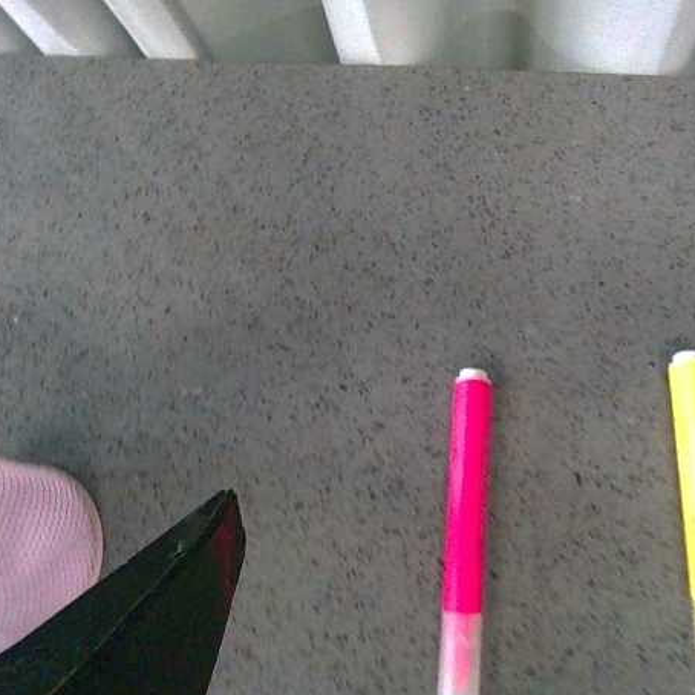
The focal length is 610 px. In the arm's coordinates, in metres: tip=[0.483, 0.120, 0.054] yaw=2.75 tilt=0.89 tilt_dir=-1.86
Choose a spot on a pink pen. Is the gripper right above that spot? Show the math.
Pink pen: at (467, 521)
Spot straight below the gripper: (497, 565)
Error right in the image ≈ -0.011 m
Error up in the image ≈ 0.016 m
Image right, in the arm's axes = (cos(yaw), sin(yaw)) = (cos(2.75), sin(2.75)) = (-0.924, 0.382)
Image up, in the arm's axes = (-sin(yaw), cos(yaw)) = (-0.382, -0.924)
Move = error right * image right + error up * image up = -0.011 * (-0.924, 0.382) + 0.016 * (-0.382, -0.924) = (0.004, -0.019) m
Target = tip + move = (0.483, 0.120) + (0.004, -0.019) = (0.487, 0.101) m
Distance to move = sqrt(0.004^2 + (-0.019)^2) = 0.019 m
Lined up (within 0.02 m)? 0.019 < 0.02, so yes
